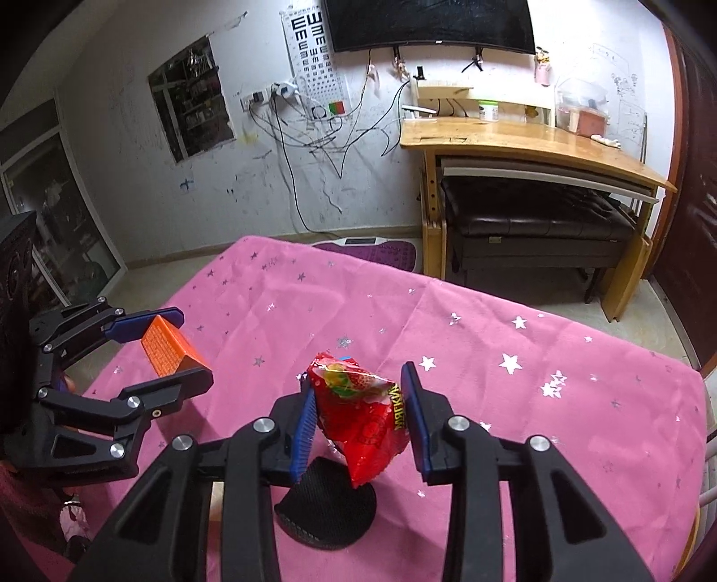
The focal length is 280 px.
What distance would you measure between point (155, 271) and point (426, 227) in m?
2.57

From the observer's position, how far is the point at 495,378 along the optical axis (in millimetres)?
159

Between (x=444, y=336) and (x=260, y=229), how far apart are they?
72.74 inches

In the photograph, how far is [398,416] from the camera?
0.10m

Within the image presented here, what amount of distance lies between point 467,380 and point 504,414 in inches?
1.32

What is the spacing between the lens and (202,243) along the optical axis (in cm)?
196.5

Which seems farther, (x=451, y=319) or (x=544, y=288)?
(x=544, y=288)

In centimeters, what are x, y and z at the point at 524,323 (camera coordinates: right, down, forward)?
(12.5, 1.4, 18.2)

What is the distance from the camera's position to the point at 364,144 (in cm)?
126.3

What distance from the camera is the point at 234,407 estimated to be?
175mm

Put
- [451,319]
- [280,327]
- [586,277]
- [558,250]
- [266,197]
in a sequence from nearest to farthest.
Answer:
[451,319] → [280,327] → [558,250] → [586,277] → [266,197]

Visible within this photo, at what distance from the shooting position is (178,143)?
1.33 metres

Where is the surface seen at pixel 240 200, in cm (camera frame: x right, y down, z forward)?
(-80.4, -70.7, 163.1)

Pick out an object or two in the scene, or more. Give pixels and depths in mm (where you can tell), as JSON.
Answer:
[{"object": "black mesh disc", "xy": [327, 506]}, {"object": "crumpled red snack wrapper", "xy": [363, 417], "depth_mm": 99}, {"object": "dark bench", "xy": [533, 224], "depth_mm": 785}]

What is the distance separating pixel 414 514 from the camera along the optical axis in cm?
11.1

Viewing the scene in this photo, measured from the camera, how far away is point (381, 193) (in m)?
1.46

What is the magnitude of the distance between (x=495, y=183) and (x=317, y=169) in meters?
0.95

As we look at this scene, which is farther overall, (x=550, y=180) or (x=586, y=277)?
(x=586, y=277)
